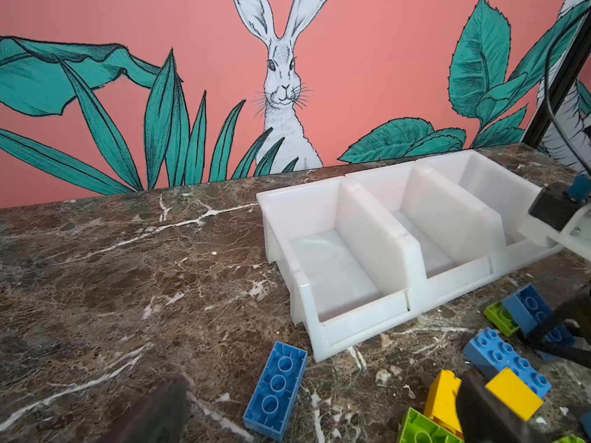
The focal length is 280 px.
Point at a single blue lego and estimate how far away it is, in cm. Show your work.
Pixel: (276, 390)
Edge pixels: (257, 383), (295, 397)
Size in pixels = √((295 − 257)² + (397 − 383)²) = 40 px
Real size ≈ 3.5 cm
Distance = focal length × real size ÷ size in pixels = 280 × 3.5 ÷ 40 = 24.5 cm
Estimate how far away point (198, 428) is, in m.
0.23
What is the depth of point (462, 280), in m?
0.31
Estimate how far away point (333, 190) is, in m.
0.37
